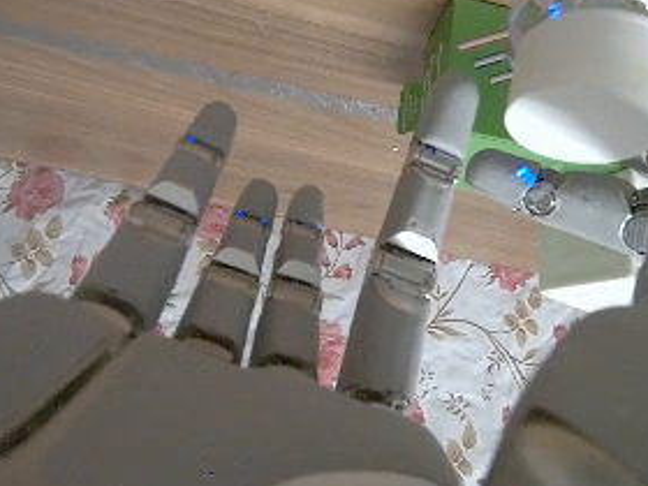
**Question:** Depth of point (457, 424) from the viewer? Use millimeters. Leave out the unit.
**Answer:** 593

**Question:** Depth of point (177, 65) from the viewer? Use millimeters. Leave out the unit.
**Answer:** 371

**Question:** Depth of point (116, 112) from the viewer? Use millimeters. Leave out the unit.
**Answer:** 449

**Question:** Depth of point (327, 204) from the viewer? Use millimeters. Leave out the unit.
**Answer:** 556

